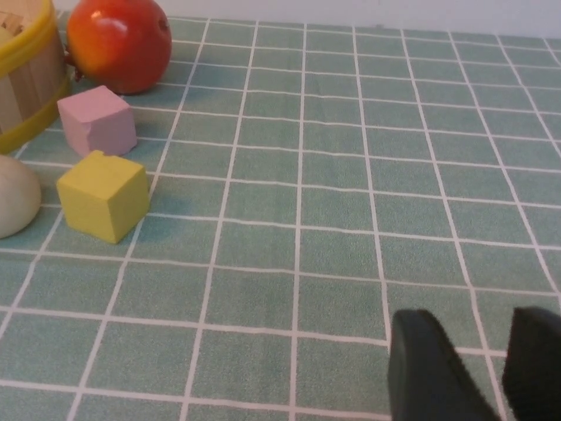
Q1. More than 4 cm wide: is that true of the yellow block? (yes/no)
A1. yes

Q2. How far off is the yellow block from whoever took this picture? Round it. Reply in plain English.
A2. 29 cm or so.

